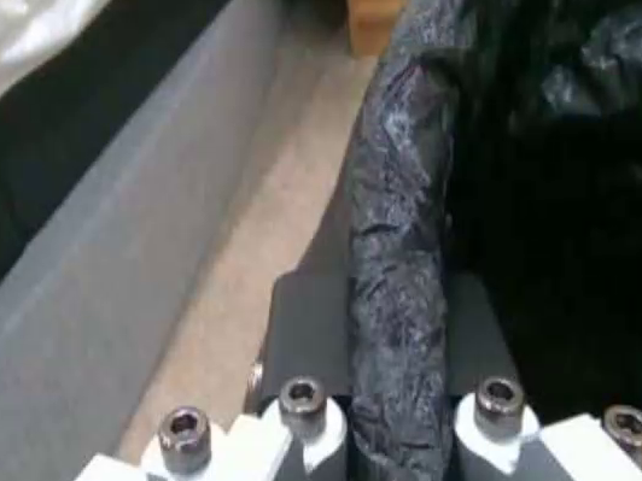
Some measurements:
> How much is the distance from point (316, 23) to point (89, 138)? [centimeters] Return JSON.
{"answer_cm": 72.2}
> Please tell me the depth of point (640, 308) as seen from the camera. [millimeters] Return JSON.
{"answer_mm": 193}
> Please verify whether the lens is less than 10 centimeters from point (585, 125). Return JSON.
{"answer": false}
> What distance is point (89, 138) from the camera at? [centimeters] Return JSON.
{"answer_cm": 58.9}
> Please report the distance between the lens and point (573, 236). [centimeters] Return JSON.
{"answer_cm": 18.4}
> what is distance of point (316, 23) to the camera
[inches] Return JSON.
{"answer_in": 48.2}
